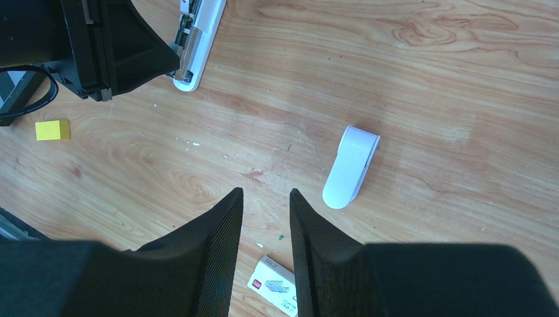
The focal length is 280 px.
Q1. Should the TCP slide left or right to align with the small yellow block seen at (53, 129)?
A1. left

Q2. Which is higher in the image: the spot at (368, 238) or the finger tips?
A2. the finger tips

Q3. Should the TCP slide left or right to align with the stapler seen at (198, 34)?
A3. left

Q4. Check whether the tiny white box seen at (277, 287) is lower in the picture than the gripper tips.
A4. yes

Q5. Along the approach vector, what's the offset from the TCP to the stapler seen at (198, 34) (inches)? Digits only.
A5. 7.3

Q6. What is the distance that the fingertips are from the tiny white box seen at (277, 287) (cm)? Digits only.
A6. 15.5

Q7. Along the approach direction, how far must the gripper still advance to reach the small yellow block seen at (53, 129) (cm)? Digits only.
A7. 18.5

